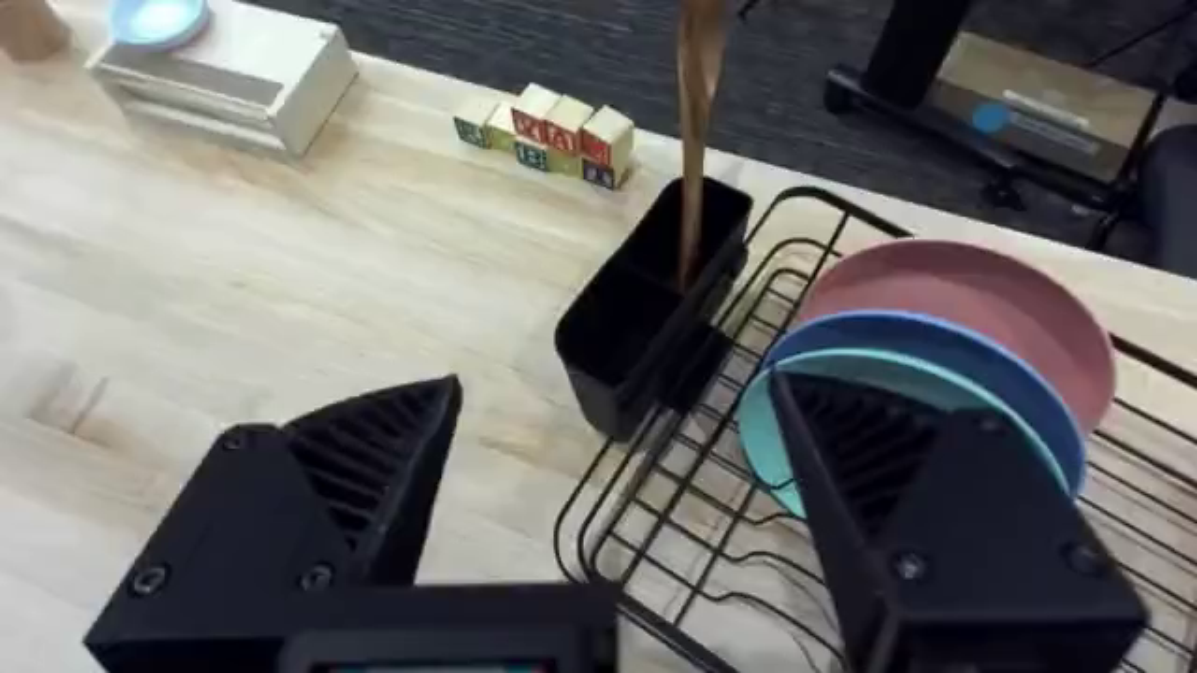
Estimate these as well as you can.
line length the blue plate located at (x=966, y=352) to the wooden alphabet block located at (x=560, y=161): 356 millimetres.
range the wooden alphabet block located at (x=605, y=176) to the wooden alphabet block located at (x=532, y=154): 67 millimetres.
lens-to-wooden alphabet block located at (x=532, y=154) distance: 587 millimetres.
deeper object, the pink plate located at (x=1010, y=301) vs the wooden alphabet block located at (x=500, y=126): The wooden alphabet block.
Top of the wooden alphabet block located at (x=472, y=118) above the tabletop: 29 millimetres.
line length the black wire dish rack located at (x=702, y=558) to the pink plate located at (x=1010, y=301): 244 millimetres.
